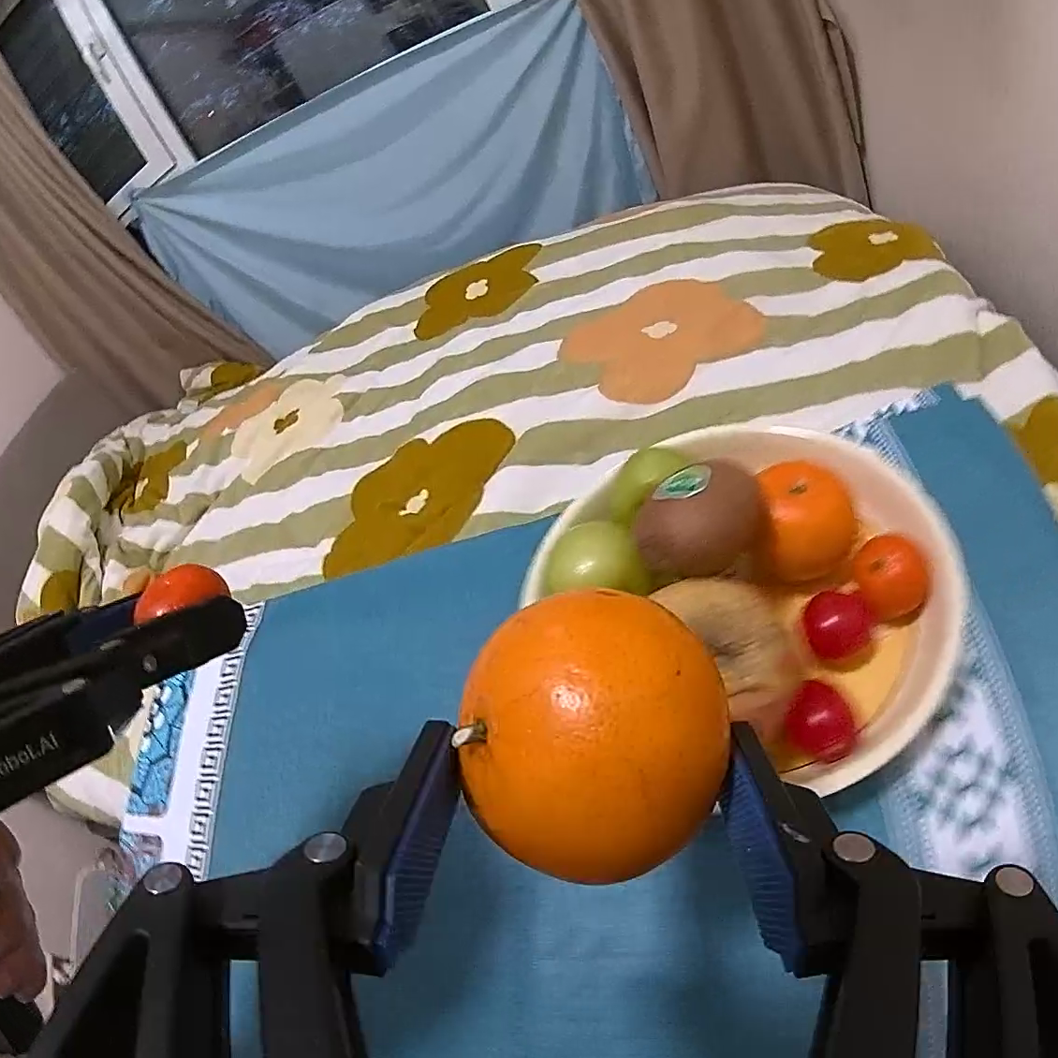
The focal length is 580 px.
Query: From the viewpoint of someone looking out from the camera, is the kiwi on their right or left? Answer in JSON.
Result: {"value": "right"}
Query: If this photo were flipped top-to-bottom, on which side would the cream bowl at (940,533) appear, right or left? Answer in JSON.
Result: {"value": "right"}
